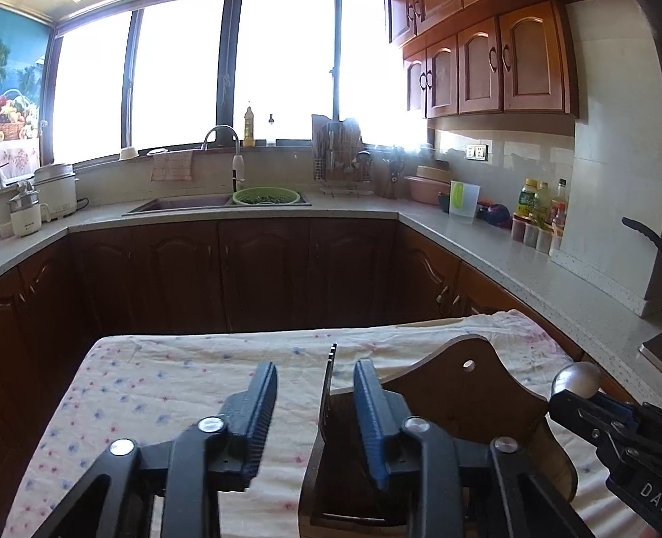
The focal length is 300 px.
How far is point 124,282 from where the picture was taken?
3.539 ft

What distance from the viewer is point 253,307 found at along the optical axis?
1240mm

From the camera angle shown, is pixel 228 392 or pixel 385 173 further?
pixel 385 173

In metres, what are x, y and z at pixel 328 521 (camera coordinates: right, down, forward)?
(0.001, 0.113, 0.102)

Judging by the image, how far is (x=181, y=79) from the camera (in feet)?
4.70

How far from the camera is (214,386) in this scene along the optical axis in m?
0.33

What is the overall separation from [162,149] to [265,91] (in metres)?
0.70

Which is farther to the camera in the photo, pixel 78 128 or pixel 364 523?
pixel 78 128

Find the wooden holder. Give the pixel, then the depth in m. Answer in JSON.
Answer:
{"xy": [462, 401], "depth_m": 0.140}

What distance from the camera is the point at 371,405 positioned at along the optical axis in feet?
0.29

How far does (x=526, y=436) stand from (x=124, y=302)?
141.4cm

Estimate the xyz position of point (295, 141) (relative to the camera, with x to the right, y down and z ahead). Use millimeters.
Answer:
(-196, -737, 1638)

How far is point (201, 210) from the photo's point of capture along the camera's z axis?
109.1 cm

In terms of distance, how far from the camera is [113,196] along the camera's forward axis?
4.608 ft

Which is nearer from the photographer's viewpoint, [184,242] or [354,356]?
[354,356]

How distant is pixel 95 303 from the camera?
1.08 meters

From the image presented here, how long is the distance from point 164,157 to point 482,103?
1550 mm

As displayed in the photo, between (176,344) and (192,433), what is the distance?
1.216 feet
